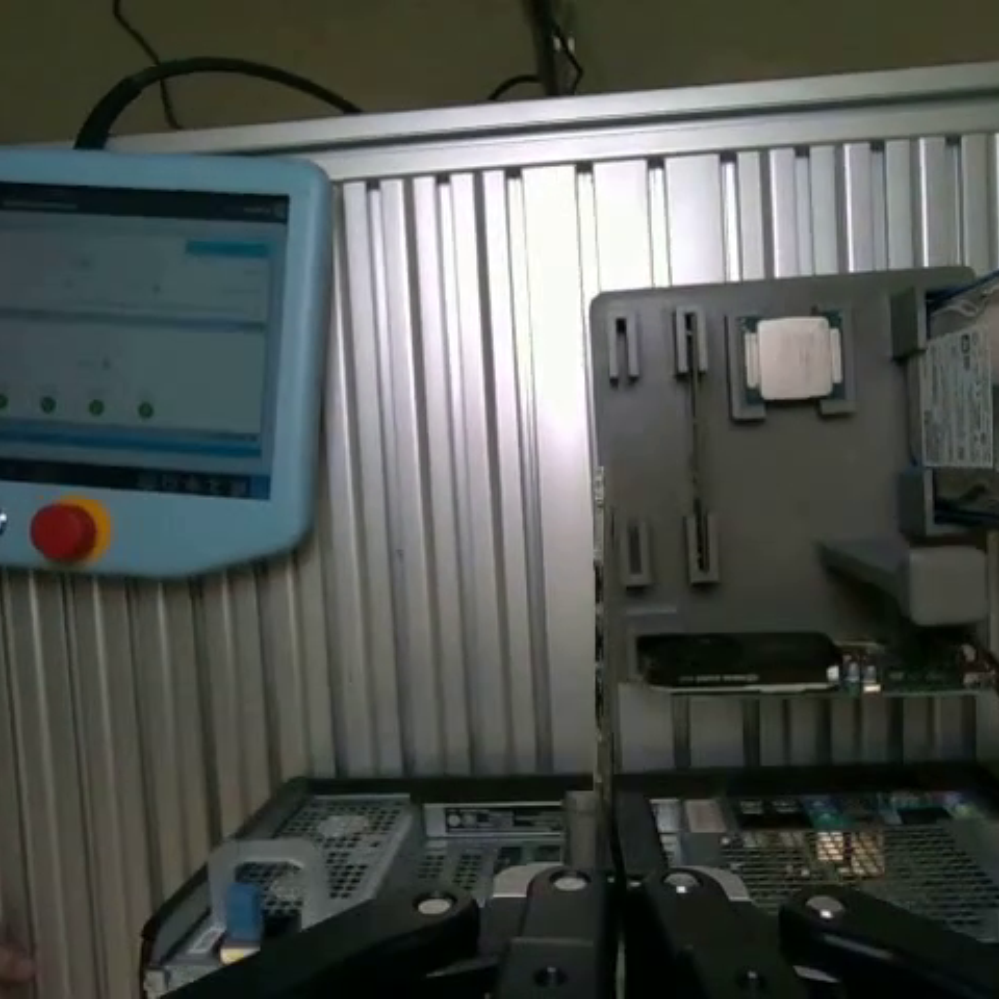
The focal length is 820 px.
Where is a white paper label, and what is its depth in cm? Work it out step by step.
Pixel: (956, 359)
Endpoints: (952, 333), (959, 468)
Apparent size = sqrt((959 - 952)**2 + (468 - 333)**2) = 135 px
Real size ~ 6.3 cm
Distance from the camera = focal length * real size / apparent size = 820 * 6.3 / 135 = 38.3 cm
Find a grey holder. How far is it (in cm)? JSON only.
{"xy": [300, 854], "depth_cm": 34.5}
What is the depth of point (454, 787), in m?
0.463
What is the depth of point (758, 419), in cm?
44.1
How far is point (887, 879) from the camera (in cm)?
35.7
